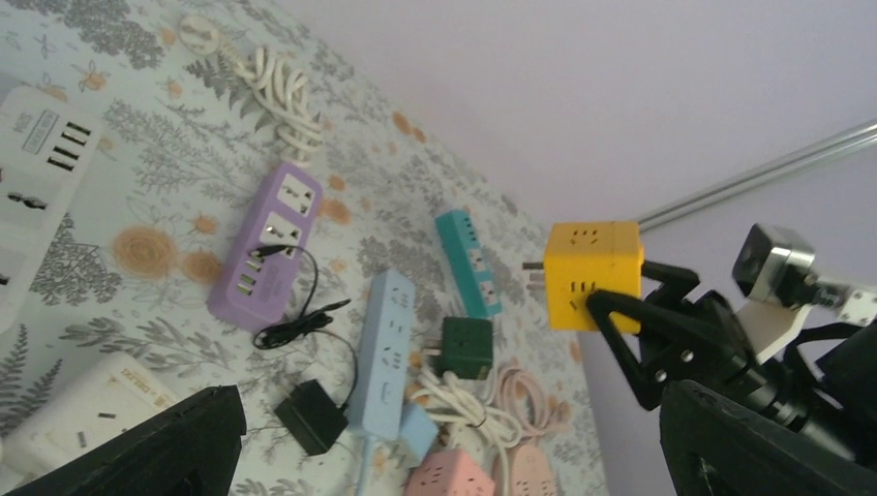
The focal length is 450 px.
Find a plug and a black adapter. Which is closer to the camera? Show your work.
Plug: pixel (464, 350), depth: about 48.8 cm
Black adapter: pixel (308, 413), depth: about 34.9 cm
Depths: 34.9 < 48.8
Closer to the camera: black adapter
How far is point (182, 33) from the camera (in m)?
0.417
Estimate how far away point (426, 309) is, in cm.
55.6
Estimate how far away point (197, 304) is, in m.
0.340
